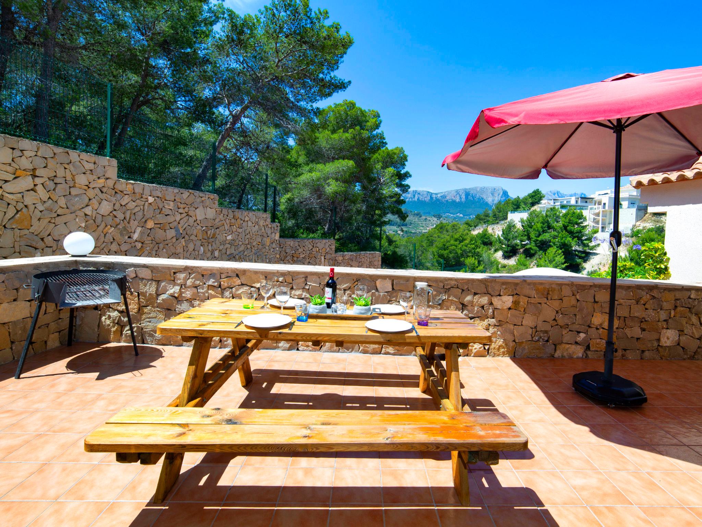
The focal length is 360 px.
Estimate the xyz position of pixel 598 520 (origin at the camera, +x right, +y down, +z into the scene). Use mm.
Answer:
(1084, 1126, 1577)

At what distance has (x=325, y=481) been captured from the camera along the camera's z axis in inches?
69.8

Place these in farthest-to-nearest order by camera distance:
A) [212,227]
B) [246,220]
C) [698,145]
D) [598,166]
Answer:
[246,220] > [212,227] > [598,166] > [698,145]

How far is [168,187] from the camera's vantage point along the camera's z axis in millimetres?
7000

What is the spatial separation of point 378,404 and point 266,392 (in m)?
0.83

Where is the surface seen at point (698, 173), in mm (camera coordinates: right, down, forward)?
(4820, -1245, 4996)

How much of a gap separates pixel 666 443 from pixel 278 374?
266 centimetres

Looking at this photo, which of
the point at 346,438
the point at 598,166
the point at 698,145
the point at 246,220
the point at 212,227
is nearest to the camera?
the point at 346,438

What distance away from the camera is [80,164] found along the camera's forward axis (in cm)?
536

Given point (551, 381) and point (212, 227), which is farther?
point (212, 227)

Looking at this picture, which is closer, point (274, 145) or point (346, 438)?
point (346, 438)

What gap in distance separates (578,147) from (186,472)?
4.08m

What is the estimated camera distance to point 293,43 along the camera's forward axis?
31.6 feet

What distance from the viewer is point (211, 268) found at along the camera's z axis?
3.53 m

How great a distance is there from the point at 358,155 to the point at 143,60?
30.0 feet

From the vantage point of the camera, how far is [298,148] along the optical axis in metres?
14.7

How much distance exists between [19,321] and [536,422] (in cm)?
410

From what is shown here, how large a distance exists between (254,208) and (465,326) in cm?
1034

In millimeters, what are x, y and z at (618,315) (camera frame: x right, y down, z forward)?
(2700, 528, 3631)

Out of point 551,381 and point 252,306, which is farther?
point 551,381

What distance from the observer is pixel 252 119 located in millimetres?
10852

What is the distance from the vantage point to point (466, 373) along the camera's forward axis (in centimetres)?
319

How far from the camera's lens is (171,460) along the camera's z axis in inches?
64.6
